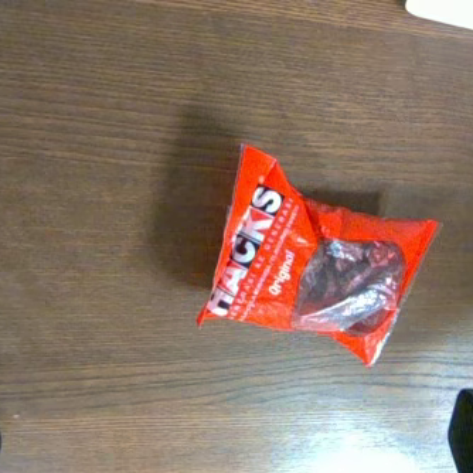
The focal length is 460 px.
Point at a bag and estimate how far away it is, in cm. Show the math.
Location: (319, 261)
Edge pixels: (224, 235), (410, 283)
Apparent span = sqrt((410 - 224)^2 + (283 - 235)^2) = 192 px
Physical span ≈ 13.4 cm
Depth = focal length * physical span / apparent span = 460 * 13.4 / 192 = 32.1 cm
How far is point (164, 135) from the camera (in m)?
0.311
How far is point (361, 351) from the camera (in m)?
0.331
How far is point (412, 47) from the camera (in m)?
0.334
